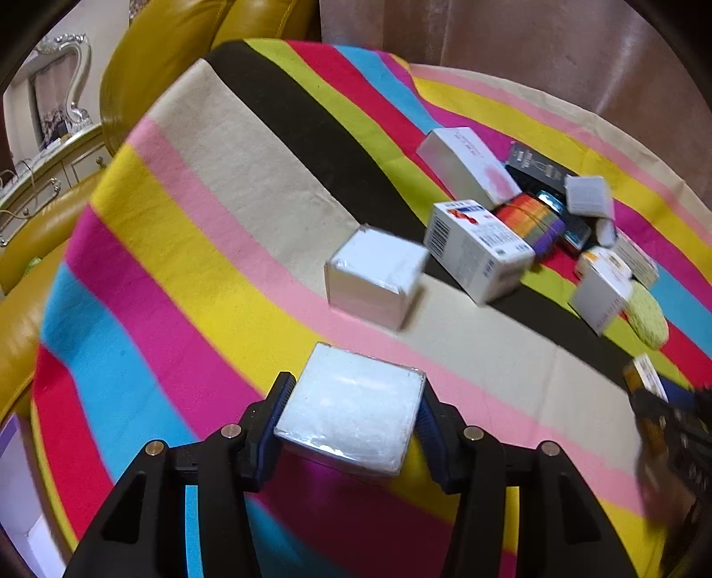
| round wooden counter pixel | Not found |
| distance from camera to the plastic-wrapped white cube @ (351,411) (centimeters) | 8.6 |
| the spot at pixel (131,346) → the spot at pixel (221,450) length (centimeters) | 12.4 |
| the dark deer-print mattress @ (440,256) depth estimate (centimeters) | Not in the image |
